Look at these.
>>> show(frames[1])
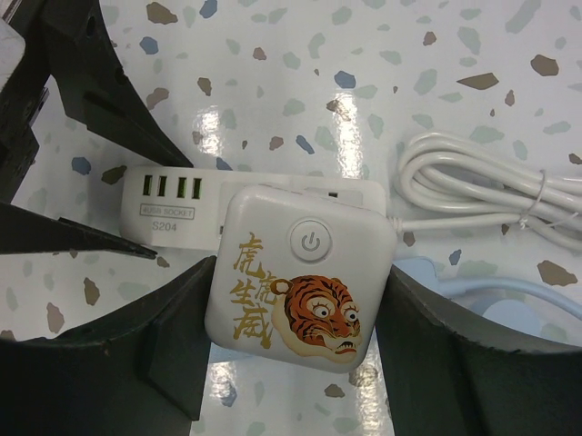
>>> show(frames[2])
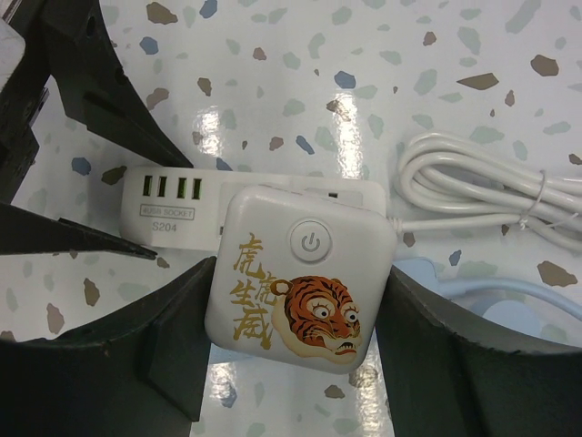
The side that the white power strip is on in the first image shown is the left.
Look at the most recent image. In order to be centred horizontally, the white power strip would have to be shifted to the right.
